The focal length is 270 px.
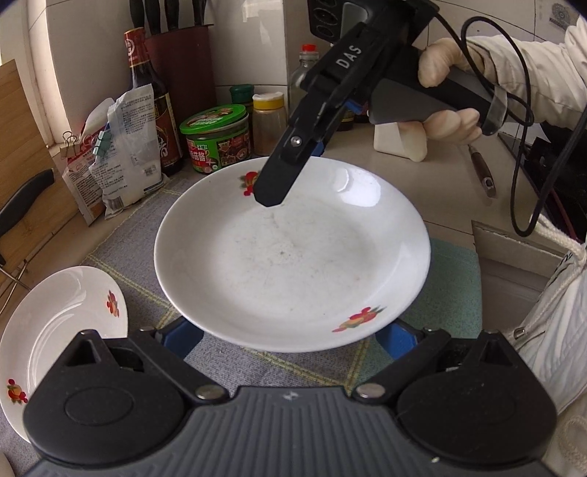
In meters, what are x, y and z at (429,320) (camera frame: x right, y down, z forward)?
(0.113, 0.060, 0.199)

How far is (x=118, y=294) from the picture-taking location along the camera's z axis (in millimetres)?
191

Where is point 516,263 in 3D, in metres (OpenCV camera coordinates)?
(0.323, 0.025, 0.295)

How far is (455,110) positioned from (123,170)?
0.372 metres

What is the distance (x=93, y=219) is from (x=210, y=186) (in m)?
0.248

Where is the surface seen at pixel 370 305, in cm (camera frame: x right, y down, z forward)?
(4.3, 3.2, 14.1)

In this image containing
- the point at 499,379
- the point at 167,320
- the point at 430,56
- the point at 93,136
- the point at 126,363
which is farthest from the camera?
the point at 93,136

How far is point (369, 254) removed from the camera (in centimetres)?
17.5

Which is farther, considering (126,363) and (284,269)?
(284,269)

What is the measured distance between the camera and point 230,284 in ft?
0.522

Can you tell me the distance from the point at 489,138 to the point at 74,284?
0.849 m

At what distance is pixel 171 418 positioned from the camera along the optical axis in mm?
48

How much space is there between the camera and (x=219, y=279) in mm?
161

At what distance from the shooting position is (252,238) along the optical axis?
18.8 cm

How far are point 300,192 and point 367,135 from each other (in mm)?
333

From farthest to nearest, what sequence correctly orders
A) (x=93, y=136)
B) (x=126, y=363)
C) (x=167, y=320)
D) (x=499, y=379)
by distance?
(x=93, y=136)
(x=167, y=320)
(x=126, y=363)
(x=499, y=379)

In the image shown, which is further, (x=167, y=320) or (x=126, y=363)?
(x=167, y=320)

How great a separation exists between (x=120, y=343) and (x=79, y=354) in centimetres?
1.8

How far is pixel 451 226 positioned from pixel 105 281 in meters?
0.368

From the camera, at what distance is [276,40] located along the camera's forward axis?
335 millimetres

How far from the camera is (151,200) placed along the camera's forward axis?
0.338 meters

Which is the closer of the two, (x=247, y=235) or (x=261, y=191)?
(x=261, y=191)

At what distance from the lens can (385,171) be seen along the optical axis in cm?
37.3
